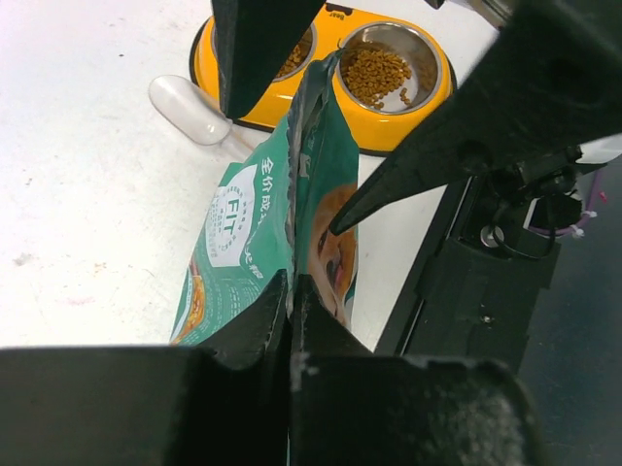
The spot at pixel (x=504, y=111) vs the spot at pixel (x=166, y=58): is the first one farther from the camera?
No
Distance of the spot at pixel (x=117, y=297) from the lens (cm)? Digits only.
46
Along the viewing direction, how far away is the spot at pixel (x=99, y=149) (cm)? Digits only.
51
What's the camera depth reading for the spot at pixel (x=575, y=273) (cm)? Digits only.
49
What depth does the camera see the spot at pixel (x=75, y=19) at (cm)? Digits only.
55
